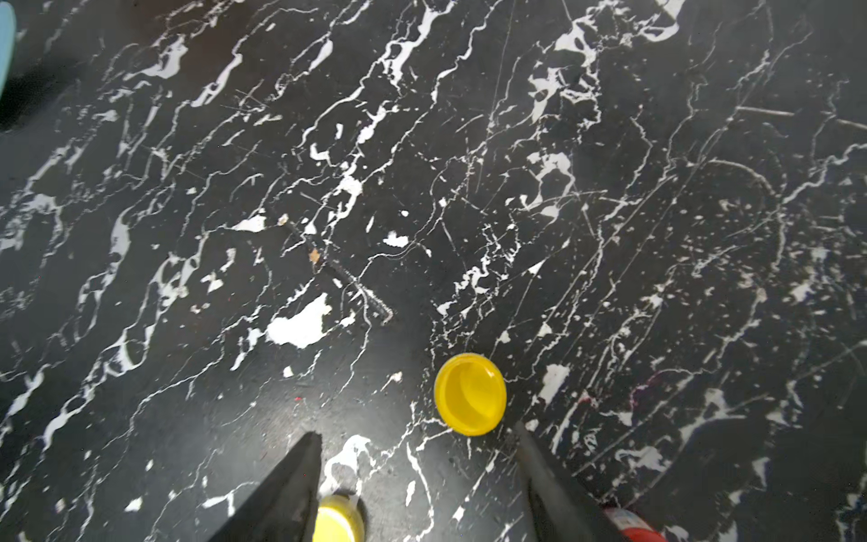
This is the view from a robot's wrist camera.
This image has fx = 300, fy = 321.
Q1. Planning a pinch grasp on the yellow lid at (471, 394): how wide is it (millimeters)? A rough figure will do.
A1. around 31mm

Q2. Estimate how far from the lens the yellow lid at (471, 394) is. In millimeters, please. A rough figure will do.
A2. around 131mm

